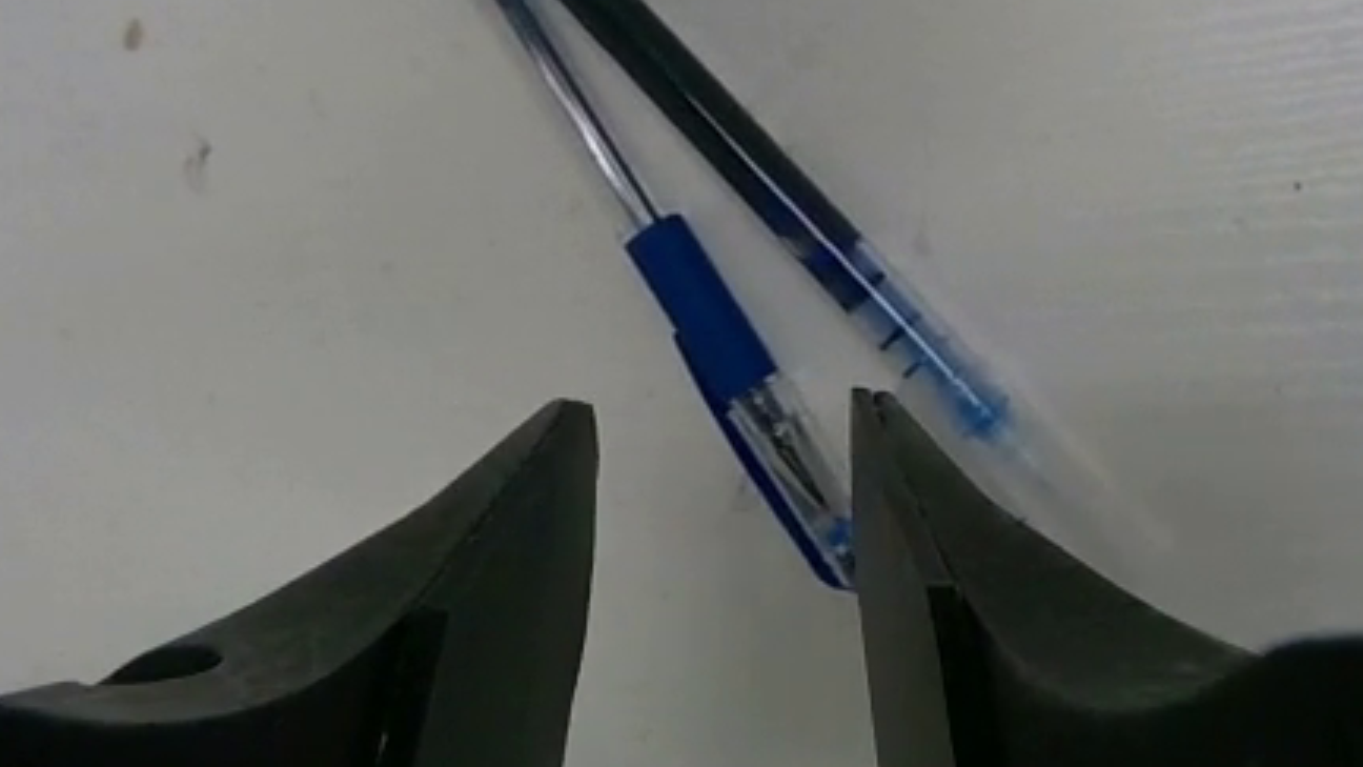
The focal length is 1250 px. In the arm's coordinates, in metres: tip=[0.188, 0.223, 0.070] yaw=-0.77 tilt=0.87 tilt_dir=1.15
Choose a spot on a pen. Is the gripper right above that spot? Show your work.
Pen: pixel (720, 348)
Spot straight below the gripper: (844, 367)
Error right in the image ≈ -0.018 m
Error up in the image ≈ 0.003 m
Image right, in the arm's axes = (cos(yaw), sin(yaw)) = (cos(-0.77), sin(-0.77)) = (0.718, -0.696)
Image up, in the arm's axes = (-sin(yaw), cos(yaw)) = (0.696, 0.718)
Move = error right × image right + error up × image up = -0.018 × (0.718, -0.696) + 0.003 × (0.696, 0.718) = (-0.011, 0.015) m
Goal = tip + move = (0.188, 0.223) + (-0.011, 0.015) = (0.177, 0.238) m
Distance to move = √((-0.011)² + 0.015²) = 0.019 m
Lined up (within 0.02 m)? 0.019 < 0.02, so yes
